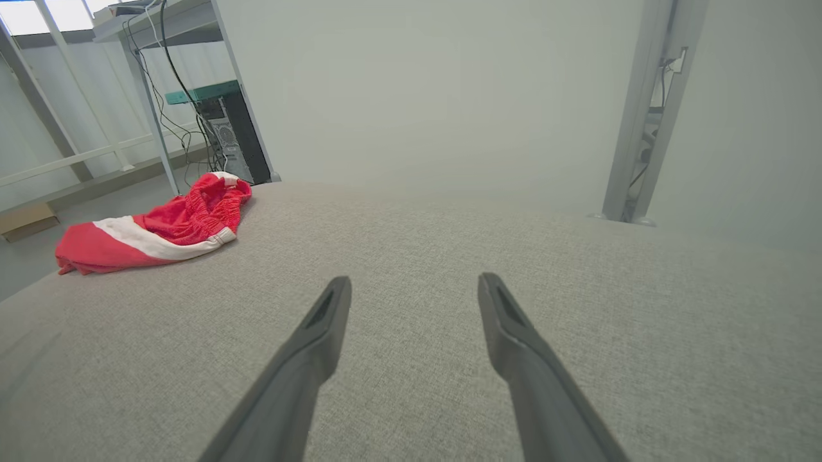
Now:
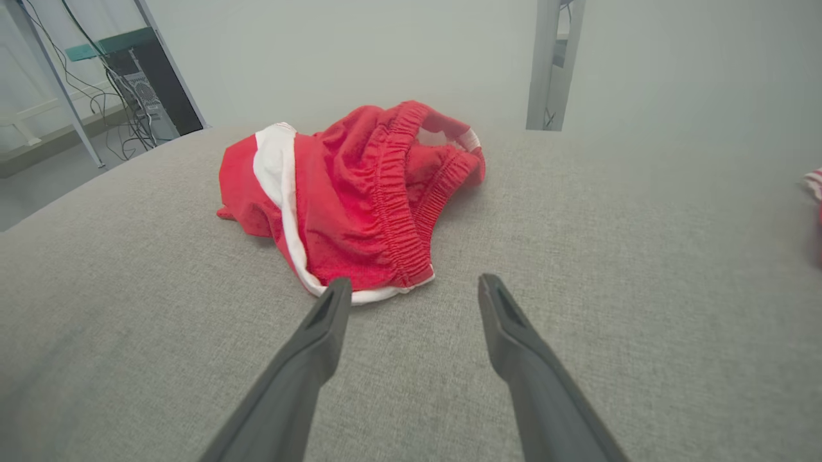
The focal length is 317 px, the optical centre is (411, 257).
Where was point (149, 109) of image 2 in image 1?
[228, 150]
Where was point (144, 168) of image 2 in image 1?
hidden
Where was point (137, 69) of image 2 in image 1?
[223, 115]
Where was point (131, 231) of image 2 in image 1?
[156, 308]
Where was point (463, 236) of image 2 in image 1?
hidden
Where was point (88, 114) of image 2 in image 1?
[176, 149]
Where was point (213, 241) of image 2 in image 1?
[233, 344]
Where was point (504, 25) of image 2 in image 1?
[587, 96]
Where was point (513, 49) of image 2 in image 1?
[596, 122]
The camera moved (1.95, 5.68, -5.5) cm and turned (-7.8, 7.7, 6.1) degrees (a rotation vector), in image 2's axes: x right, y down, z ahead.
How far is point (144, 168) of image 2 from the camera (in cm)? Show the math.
Match in image 1: hidden, so can't triangulate
Estimated depth: about 41.1 cm
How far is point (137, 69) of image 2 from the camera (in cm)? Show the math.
Match in image 1: (223, 115)
Lens distortion: too large to triangulate
Estimated depth: about 124.0 cm
